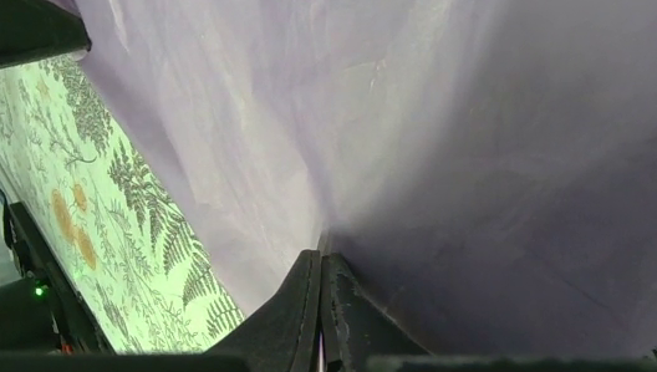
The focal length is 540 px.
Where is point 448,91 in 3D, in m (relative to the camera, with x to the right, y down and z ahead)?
(0.023, -0.018, 0.102)

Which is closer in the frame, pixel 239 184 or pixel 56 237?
pixel 239 184

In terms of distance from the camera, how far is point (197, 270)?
0.222 m

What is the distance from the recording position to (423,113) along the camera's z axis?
108mm

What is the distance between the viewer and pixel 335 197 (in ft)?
0.441

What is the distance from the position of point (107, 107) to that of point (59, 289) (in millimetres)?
229

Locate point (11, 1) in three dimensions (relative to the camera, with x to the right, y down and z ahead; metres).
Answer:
(-0.125, -0.073, 0.211)

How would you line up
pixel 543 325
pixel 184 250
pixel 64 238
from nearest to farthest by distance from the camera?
1. pixel 543 325
2. pixel 184 250
3. pixel 64 238

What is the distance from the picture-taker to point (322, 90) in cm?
12.7

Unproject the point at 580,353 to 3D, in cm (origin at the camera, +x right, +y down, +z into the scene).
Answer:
(4.7, 3.1, 9.9)

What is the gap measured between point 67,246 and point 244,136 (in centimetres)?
27.7

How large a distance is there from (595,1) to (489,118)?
0.026 meters

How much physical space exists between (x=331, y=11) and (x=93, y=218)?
24.3 centimetres

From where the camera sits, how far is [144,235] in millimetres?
256

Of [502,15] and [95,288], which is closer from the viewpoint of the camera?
[502,15]

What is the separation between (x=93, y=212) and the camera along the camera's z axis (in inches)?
12.12

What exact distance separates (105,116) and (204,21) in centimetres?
12.2

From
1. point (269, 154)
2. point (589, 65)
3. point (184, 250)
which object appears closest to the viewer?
point (589, 65)

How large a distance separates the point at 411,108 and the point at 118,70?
14.1cm

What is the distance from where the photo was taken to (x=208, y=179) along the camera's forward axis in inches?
7.01

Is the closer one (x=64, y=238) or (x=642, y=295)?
(x=642, y=295)

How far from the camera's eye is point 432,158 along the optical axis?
0.109m

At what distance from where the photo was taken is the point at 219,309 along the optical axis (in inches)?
8.49
